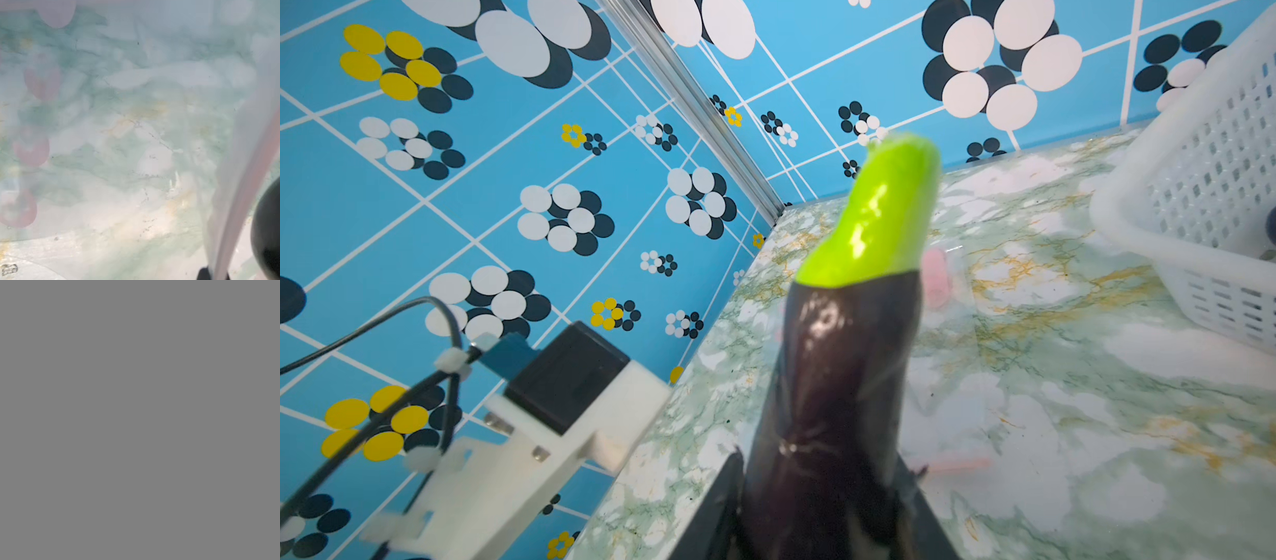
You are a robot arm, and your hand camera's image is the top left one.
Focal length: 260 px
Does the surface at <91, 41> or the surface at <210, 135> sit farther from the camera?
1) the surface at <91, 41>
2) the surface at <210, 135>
2
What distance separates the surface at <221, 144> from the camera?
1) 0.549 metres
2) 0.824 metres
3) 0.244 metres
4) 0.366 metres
3
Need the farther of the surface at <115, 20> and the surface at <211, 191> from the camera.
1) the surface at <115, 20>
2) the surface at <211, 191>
2
